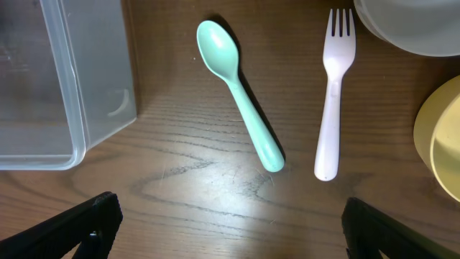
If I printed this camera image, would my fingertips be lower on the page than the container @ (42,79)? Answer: Yes.
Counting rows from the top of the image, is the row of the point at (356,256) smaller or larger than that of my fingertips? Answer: The row number is larger for the point at (356,256).
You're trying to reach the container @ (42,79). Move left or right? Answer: To grasp the container @ (42,79), the jaws have to slide left.
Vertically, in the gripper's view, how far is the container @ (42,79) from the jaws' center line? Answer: From the hand camera's perspective, the container @ (42,79) is offset from the gripper centerline by 13 millimeters up.
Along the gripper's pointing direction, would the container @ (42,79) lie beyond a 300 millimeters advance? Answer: no
